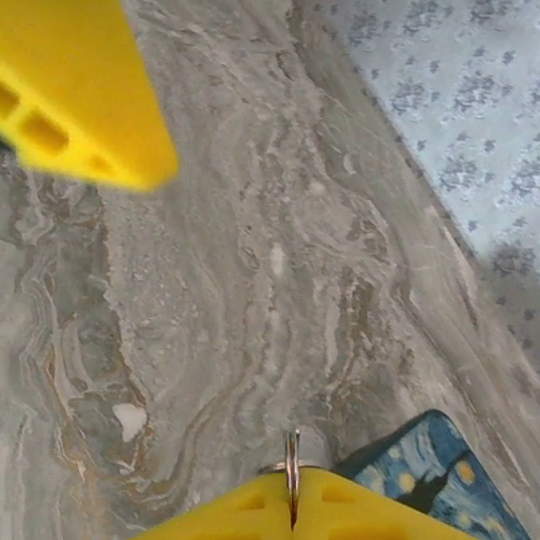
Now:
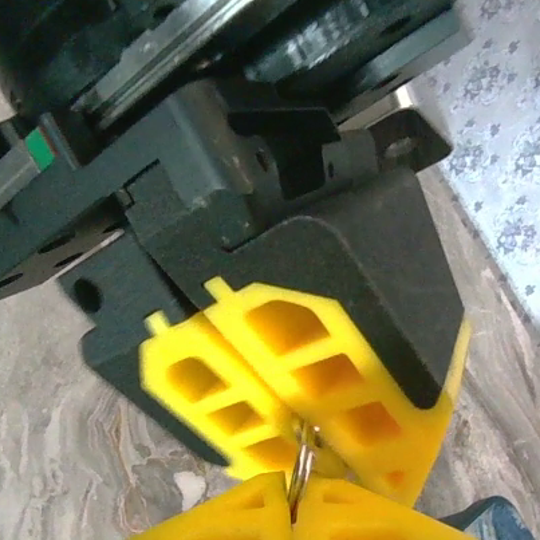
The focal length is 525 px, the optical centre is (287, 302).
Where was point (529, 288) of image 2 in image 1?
[472, 224]
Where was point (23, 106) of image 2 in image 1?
moved
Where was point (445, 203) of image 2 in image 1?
[388, 143]
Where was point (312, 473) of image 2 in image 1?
moved
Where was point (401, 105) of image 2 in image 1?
out of view
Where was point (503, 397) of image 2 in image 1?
[446, 327]
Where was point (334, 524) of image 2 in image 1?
on the gripper
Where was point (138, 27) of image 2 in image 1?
out of view
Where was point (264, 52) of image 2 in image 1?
moved
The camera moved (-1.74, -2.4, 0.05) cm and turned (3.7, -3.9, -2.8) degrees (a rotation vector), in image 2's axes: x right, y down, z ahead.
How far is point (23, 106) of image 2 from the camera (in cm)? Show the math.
In image 1: it moved, so can't triangulate
Estimated depth ~ 7.9 cm
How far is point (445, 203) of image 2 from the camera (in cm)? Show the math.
In image 1: (388, 143)
Lens distortion: small
Without the rotation = (388, 143) rotated by (-3.7, 3.9, 2.8) degrees = (430, 183)
Disparity in y = 183 - 203 = -20 px
Pixels from centre = 183 - 302 = -119 px
Depth = (focal length * move down - pixels from centre * move ahead) / disparity = (525 * (-2.4) - (-119) * 0.05) / (-20) = (-1260 - (-5.95)) / (-20) = -1254.05 / (-20) = 62.7 cm
